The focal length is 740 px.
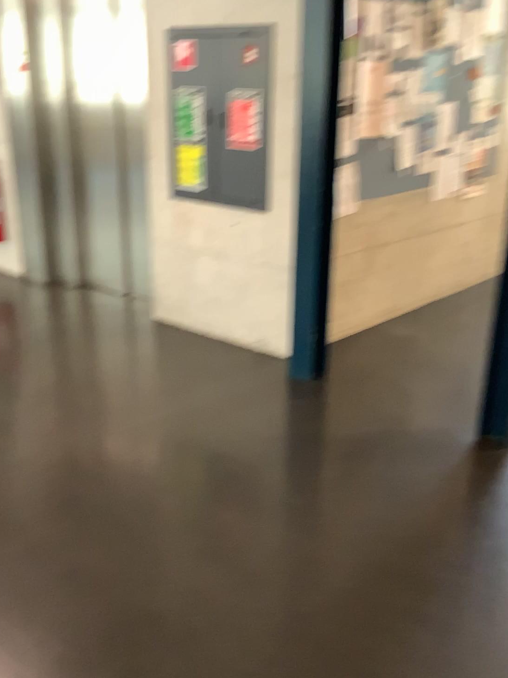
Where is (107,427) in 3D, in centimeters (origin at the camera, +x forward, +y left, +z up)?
(347, 68, -41)

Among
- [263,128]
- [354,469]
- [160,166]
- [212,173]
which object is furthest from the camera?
[160,166]

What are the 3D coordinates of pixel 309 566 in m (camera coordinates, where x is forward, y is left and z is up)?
(2.48, -0.19, -0.77)

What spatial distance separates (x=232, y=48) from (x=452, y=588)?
3074 mm

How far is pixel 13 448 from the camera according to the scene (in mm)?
3243

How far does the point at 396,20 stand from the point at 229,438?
270 centimetres

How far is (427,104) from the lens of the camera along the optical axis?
499cm

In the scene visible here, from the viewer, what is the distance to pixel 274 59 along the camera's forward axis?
3.98m

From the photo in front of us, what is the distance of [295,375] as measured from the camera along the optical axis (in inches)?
158

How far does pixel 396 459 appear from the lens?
3199mm

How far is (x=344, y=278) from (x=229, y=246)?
729mm

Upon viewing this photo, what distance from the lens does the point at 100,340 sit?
4640 mm

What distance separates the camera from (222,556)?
8.30ft

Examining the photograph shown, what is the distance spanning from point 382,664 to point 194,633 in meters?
0.55

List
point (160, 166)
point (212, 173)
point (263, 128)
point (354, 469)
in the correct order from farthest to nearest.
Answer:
point (160, 166) → point (212, 173) → point (263, 128) → point (354, 469)

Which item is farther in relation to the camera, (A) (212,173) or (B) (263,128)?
(A) (212,173)

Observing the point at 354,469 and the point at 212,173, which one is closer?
the point at 354,469

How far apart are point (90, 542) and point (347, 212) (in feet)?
8.58

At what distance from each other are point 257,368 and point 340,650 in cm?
227

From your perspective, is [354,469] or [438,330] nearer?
[354,469]

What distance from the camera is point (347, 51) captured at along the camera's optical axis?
162 inches

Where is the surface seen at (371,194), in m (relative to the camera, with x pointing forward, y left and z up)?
(4.63, -0.73, 0.89)

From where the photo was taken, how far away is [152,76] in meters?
4.67
